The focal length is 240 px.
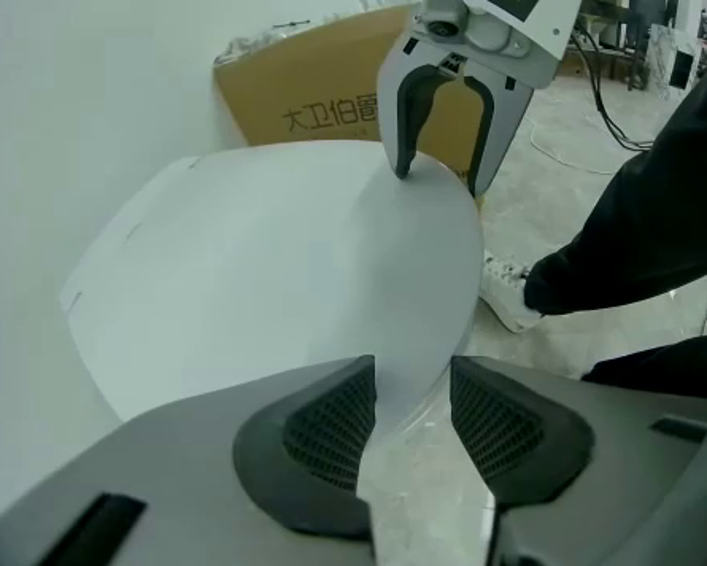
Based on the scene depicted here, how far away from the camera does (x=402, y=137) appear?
16.3 cm

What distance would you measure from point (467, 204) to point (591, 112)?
204.7 cm

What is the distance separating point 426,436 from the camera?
0.49 m

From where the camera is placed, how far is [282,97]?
23.26 inches

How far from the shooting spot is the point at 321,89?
0.53 meters

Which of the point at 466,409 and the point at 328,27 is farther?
the point at 328,27

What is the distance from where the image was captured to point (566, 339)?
464 mm

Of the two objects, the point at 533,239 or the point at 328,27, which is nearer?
the point at 328,27

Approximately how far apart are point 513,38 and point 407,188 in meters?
0.13

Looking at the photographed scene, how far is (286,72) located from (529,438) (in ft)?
2.65

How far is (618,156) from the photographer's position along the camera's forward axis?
651 millimetres

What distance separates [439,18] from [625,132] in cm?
193.3

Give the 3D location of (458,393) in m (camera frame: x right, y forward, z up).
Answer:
(0.042, 0.095, -0.049)

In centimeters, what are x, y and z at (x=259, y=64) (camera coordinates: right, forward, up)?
(-30.8, 52.2, 59.9)

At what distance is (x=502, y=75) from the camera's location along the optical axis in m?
0.09

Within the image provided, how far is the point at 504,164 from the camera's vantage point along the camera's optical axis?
0.85m

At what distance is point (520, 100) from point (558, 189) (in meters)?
0.96

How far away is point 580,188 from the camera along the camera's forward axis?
0.66 m

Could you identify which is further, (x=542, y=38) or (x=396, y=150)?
(x=396, y=150)

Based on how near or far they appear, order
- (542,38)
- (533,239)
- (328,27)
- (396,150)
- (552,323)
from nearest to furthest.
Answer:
(542,38)
(396,150)
(328,27)
(552,323)
(533,239)

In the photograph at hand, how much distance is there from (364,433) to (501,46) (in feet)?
0.69

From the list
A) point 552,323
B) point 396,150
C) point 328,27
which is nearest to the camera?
point 396,150

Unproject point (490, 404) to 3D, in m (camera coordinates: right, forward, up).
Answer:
(0.043, 0.069, -0.042)
